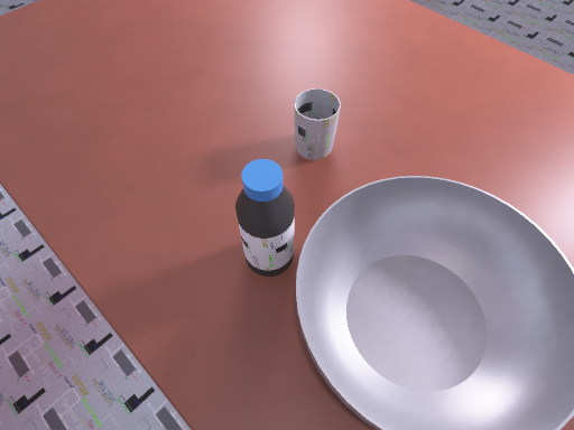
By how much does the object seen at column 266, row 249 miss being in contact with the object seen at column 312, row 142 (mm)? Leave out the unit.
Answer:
106
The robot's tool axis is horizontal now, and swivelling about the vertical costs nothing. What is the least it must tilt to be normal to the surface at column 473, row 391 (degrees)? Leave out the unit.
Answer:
59
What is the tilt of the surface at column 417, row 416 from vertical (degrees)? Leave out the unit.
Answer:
51
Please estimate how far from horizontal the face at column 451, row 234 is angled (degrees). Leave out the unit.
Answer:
41
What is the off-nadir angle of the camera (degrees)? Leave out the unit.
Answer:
33
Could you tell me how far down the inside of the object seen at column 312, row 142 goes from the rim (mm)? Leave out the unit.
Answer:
62
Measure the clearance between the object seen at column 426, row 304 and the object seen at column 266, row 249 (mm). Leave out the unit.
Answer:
16
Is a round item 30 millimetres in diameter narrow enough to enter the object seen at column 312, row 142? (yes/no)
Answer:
Yes
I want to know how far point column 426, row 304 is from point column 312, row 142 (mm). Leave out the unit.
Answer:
205
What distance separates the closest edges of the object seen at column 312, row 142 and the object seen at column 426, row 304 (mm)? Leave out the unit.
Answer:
94
